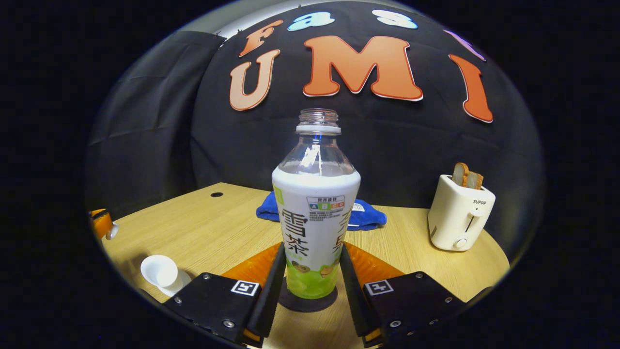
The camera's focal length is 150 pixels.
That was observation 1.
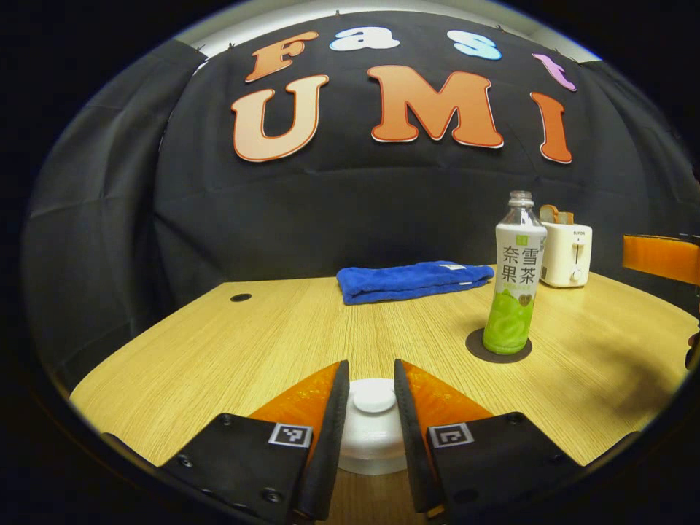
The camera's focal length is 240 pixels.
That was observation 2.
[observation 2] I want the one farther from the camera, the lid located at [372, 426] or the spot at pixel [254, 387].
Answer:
The spot at pixel [254, 387]
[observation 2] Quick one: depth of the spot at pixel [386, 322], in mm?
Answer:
429 millimetres
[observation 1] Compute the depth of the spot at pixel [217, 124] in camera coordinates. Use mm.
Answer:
556 millimetres
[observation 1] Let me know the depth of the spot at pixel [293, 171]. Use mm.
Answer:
85 millimetres
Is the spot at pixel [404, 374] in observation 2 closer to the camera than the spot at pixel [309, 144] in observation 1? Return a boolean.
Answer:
False
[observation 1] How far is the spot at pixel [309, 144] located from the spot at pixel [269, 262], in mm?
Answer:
107 millimetres
